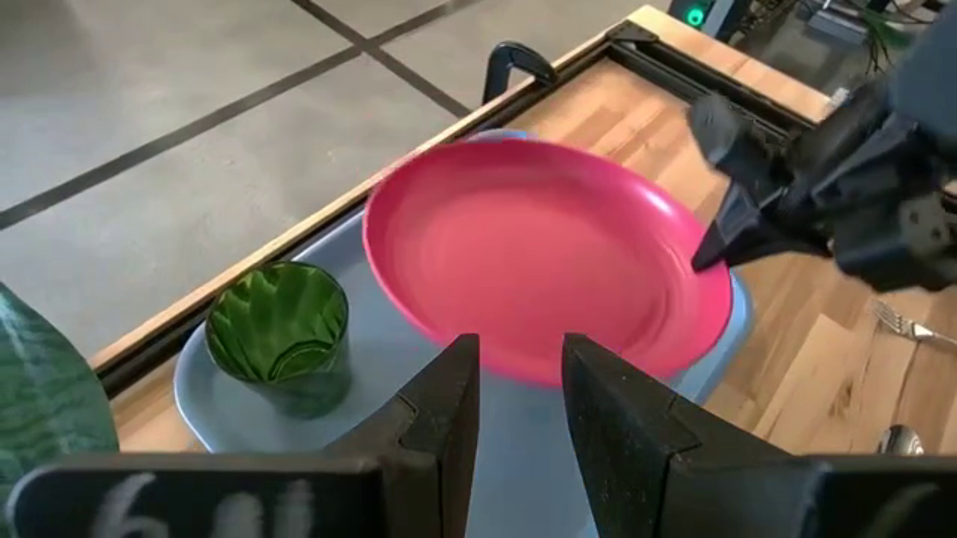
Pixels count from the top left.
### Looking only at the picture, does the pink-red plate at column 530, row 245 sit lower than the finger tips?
no

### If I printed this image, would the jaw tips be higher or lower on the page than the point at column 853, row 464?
higher

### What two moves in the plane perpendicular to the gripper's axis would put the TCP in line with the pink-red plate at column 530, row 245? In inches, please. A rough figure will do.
1 in to the right, 2 in down

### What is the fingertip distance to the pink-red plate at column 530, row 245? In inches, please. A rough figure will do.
10 in

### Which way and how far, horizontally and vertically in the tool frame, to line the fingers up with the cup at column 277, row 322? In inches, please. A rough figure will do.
6 in to the left, 4 in down

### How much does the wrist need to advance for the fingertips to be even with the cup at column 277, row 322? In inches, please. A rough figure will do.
9 in

